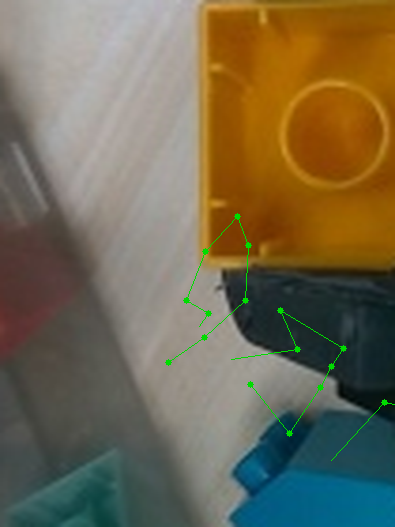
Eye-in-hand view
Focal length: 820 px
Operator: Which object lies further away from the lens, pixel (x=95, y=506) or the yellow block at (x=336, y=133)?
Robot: pixel (x=95, y=506)
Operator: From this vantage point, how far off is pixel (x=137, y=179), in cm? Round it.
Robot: 18
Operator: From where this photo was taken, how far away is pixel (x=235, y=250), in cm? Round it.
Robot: 10
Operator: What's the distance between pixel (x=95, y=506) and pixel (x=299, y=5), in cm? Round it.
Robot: 12
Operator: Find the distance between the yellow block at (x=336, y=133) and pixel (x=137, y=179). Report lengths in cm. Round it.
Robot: 9
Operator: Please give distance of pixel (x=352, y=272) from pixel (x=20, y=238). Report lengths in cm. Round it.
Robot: 10
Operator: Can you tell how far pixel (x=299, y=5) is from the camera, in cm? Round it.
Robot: 9
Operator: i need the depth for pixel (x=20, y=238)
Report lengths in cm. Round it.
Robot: 17
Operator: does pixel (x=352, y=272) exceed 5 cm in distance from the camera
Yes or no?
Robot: yes
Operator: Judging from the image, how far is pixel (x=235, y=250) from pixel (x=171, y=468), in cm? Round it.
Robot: 10
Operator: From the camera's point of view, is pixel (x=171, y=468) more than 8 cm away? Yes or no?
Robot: yes
